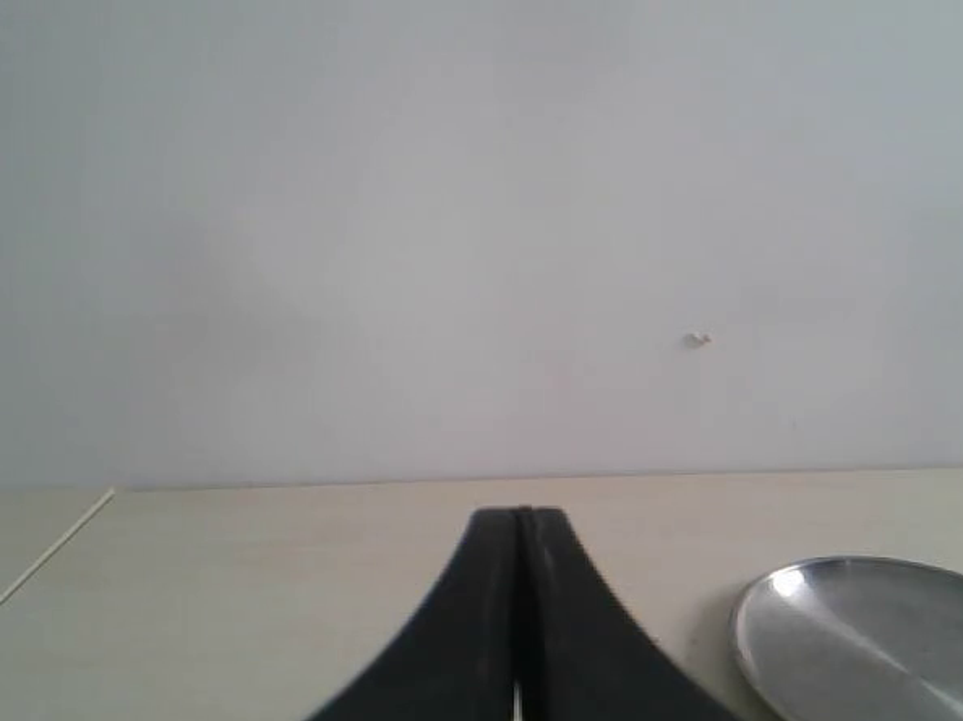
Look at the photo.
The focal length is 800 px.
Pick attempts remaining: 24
Input: move needed by the fingertips to reach the plate at column 900, row 657, gripper frame
Use mm.
Output: 216mm to the right, 251mm down and 267mm forward, relative to the hand.
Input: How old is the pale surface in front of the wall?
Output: Can't tell from the photo.
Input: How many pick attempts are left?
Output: There are 24 pick attempts left.
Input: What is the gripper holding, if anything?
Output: The gripper doesn't appear to be holding anything.
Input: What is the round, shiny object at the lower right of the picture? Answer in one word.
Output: Plate
